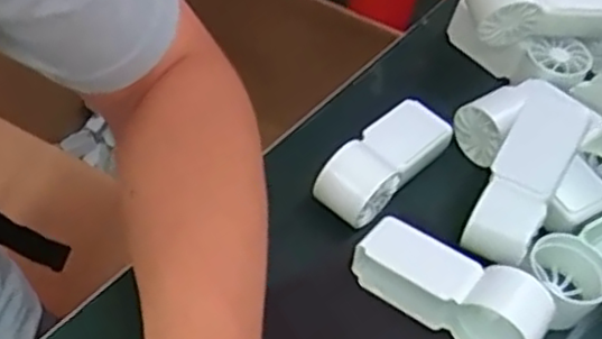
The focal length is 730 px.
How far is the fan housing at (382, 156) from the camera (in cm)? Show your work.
Edges: (330, 210), (432, 111)
Real size ~ 8.3 cm
Size in pixels = sqrt((432 - 330)**2 + (210 - 111)**2) = 142 px
Distance from the camera = focal length * real size / size in pixels = 730 * 8.3 / 142 = 42.7 cm
